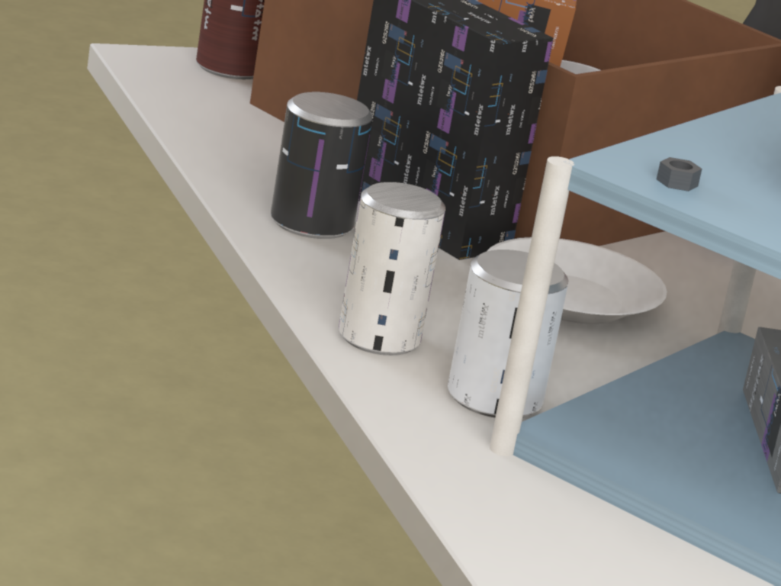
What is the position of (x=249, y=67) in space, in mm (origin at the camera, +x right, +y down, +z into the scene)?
(-142, -227, 2410)

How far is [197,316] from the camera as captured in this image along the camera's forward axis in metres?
4.136

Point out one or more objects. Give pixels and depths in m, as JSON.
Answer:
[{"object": "can", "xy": [391, 268], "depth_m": 1.835}]

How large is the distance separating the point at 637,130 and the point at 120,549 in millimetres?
1474

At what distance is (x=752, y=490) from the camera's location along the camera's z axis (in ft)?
5.638

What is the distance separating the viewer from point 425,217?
5.983ft

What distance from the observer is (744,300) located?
1.967 meters

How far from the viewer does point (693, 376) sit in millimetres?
1884

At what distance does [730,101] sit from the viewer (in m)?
2.206

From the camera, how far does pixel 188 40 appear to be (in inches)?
217.04

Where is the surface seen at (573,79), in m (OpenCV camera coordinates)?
(0.155, -0.181, 2.039)

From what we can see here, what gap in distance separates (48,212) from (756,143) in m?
2.828

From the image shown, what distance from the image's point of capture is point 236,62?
2403 millimetres

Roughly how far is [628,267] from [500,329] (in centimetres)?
33.1

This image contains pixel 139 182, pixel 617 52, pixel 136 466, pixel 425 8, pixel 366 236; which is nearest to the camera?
pixel 366 236

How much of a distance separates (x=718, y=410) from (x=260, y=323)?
2.364 metres

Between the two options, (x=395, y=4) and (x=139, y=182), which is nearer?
(x=395, y=4)

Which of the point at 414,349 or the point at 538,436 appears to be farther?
the point at 414,349
